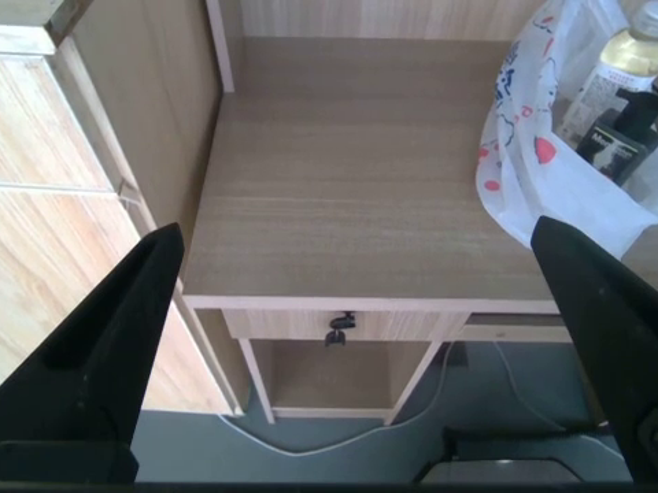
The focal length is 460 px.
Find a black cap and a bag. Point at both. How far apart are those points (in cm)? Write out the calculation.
Black cap: at (647, 103), depth ≈ 42.7 cm
Bag: at (538, 182), depth ≈ 45.7 cm
Difference in the image plane ≈ 11.4 cm
Depth difference = 45.7 - 42.7 = 3.0 cm
Distance = √(difference in the image plane² + depth difference²) = √(11.4² + 3.0²) = 11.8 cm
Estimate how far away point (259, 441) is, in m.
1.03
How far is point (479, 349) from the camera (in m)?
1.16
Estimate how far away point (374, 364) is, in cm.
101.1
